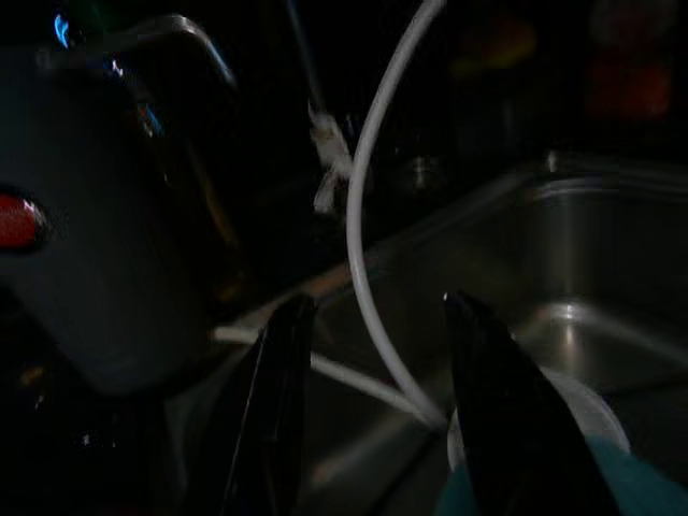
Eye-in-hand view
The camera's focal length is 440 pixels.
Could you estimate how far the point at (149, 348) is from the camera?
Around 34.0 cm.

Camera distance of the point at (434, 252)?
Around 46.2 cm.

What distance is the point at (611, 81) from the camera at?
Around 52.0 cm.

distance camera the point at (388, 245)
Around 44.6 cm.

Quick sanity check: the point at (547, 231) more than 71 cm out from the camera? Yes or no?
No.

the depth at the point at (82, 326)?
Around 31.0 cm.

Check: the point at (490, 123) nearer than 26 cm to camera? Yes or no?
No.

